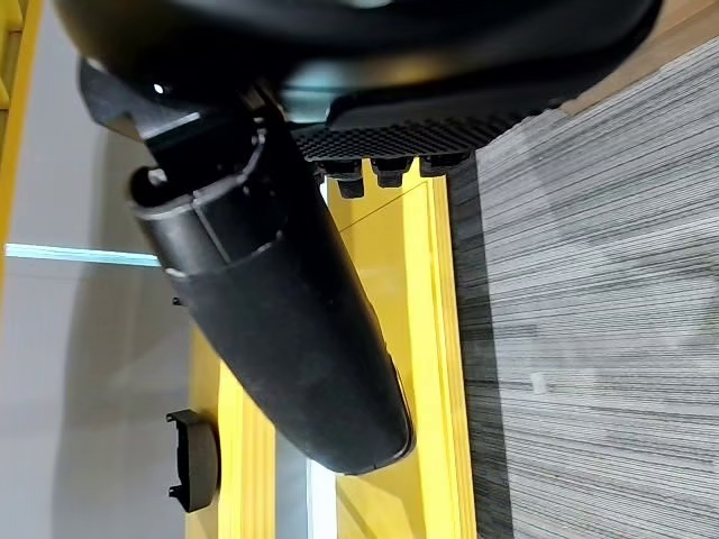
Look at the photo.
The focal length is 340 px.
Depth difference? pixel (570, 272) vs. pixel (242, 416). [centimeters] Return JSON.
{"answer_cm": 22.3}
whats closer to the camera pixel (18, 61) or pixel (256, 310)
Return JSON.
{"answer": "pixel (256, 310)"}
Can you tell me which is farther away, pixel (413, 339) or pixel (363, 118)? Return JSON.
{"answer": "pixel (413, 339)"}
